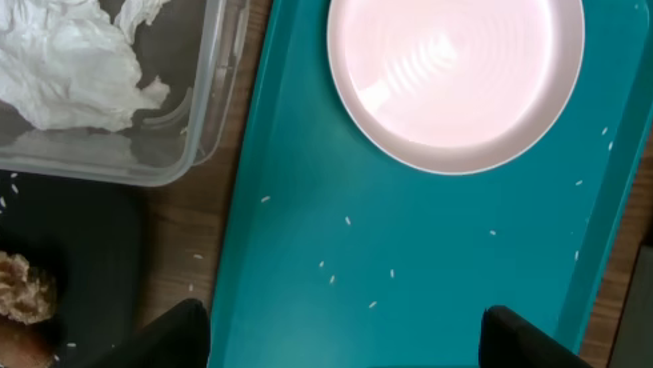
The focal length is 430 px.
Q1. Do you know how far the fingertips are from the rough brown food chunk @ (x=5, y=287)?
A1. 28.1 cm.

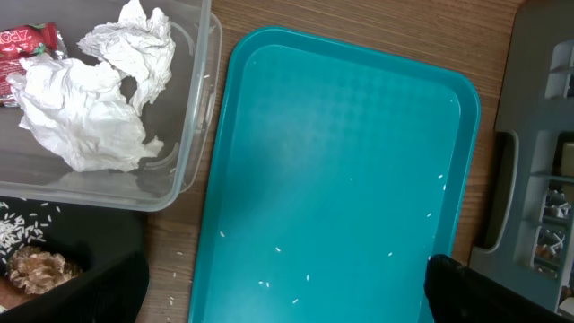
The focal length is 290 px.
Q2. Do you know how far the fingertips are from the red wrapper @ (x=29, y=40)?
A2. 29.7 cm.

